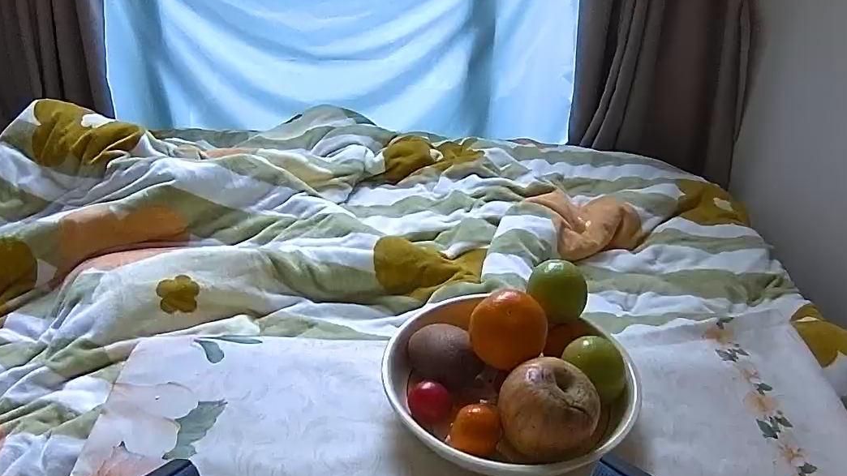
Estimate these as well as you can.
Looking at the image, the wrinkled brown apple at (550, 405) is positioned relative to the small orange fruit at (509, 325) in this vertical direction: down.
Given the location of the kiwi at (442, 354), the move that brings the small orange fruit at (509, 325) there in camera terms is 5 cm to the left, 2 cm down and 3 cm forward.
